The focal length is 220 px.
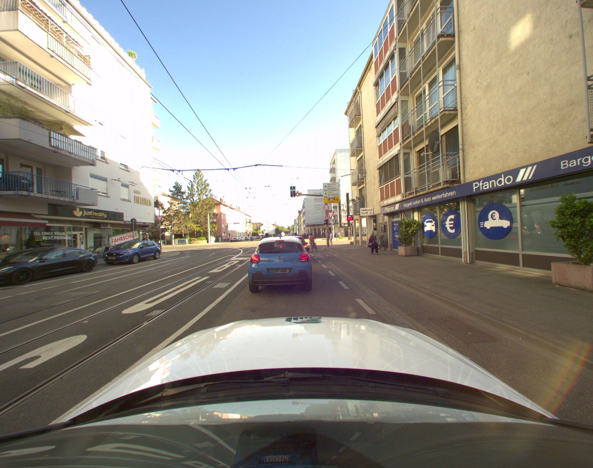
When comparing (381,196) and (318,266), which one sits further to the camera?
(381,196)

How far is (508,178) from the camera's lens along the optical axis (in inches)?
243

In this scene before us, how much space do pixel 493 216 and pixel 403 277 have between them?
3775mm

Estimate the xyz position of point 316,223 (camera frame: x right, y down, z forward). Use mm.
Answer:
(5320, -3075, 74182)

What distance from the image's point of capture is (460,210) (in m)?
8.32

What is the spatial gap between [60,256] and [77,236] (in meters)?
7.42

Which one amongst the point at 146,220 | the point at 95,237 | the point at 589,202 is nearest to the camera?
the point at 589,202

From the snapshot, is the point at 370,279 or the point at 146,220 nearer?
the point at 370,279

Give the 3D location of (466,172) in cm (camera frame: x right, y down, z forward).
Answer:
(614, -219, 823)

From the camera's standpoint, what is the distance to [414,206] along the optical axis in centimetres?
1088

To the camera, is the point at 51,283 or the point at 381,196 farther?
the point at 381,196

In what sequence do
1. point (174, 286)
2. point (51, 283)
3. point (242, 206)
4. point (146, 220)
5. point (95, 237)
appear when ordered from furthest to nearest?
point (242, 206) > point (146, 220) > point (95, 237) > point (51, 283) > point (174, 286)

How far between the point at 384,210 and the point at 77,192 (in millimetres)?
19663

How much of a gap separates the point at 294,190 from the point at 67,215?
17.4 metres

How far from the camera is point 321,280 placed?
724 cm

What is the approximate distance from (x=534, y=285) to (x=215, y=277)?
8.90 m

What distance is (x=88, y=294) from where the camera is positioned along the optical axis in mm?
6370

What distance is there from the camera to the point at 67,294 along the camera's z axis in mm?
6449

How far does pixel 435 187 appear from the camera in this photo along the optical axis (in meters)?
9.03

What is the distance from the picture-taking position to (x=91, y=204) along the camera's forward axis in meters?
15.0

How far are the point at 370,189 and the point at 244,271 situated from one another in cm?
1281

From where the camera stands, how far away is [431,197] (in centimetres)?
952

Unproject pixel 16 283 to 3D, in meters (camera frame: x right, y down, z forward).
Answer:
(-11.48, 2.02, 8.97)
